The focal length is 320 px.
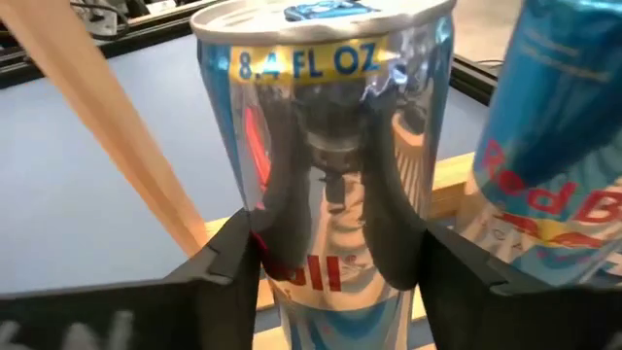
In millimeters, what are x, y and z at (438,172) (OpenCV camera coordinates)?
(72, -2, 182)

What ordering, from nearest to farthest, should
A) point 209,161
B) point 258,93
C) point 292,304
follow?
point 258,93 → point 292,304 → point 209,161

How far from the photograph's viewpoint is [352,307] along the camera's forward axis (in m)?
0.087

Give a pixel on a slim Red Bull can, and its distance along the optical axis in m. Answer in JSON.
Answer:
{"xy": [326, 146], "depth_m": 0.065}

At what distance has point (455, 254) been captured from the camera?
0.079 meters

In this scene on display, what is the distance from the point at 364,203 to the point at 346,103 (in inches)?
0.95

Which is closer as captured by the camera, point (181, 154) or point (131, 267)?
point (131, 267)

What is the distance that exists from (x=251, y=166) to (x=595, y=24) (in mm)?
83

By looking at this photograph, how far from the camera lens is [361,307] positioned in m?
0.088

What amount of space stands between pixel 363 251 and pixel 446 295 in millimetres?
26

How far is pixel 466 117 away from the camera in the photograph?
0.918 ft

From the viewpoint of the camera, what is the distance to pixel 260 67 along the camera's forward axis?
0.059 meters

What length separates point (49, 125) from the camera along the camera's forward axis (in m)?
0.330

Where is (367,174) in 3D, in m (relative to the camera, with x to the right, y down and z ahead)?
(0.012, 0.000, 0.069)

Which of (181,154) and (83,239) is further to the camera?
(181,154)

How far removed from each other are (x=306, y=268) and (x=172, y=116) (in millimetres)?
287

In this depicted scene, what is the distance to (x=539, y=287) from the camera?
2.60 inches

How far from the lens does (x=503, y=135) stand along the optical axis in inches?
3.94
